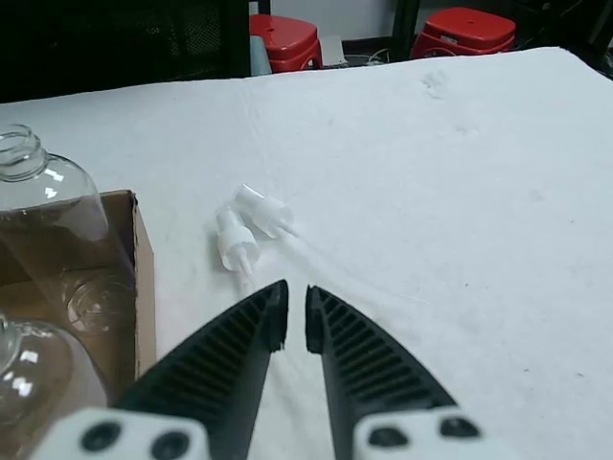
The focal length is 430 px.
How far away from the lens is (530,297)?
27.7cm

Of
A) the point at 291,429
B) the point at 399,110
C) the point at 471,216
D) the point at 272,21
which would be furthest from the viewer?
the point at 272,21

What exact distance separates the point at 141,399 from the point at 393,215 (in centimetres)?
26.2

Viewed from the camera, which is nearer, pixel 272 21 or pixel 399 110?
pixel 399 110

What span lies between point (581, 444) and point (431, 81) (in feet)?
1.19

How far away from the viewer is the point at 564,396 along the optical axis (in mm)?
234

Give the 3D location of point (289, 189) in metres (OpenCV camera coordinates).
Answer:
(-0.009, -0.028, 0.350)

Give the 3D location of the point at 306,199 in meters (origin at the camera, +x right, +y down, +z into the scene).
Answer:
(0.004, -0.019, 0.342)

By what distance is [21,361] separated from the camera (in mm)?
129

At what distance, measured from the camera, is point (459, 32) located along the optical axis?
139.8 cm

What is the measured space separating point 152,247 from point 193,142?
0.13 m

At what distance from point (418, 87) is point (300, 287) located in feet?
0.94

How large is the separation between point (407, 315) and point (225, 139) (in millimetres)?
231

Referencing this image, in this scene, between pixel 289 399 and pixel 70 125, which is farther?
pixel 70 125

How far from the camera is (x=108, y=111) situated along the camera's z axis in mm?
433

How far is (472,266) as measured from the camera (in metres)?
0.29

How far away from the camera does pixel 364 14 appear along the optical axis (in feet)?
6.03

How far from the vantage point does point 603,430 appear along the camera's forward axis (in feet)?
0.72

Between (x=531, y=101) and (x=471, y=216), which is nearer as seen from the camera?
(x=471, y=216)

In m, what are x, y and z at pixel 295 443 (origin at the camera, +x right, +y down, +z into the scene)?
(-0.003, 0.109, 0.219)

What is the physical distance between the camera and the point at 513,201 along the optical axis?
1.111 ft

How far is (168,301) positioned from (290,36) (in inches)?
48.17

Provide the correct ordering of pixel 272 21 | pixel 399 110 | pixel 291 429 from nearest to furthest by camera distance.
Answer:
pixel 291 429, pixel 399 110, pixel 272 21
